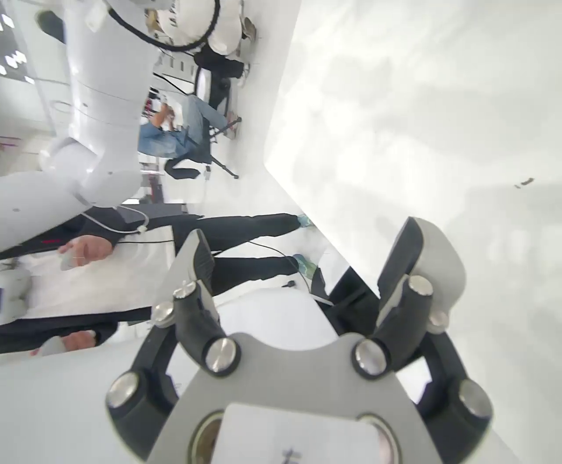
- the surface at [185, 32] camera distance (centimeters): 155.7
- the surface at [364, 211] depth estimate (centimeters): 30.1
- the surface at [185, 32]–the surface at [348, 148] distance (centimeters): 208.2
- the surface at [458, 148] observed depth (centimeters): 20.8
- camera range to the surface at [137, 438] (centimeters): 5.2
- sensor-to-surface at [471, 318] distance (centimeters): 20.3
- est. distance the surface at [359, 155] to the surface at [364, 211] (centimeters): 8.6
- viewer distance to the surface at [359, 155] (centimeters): 30.2
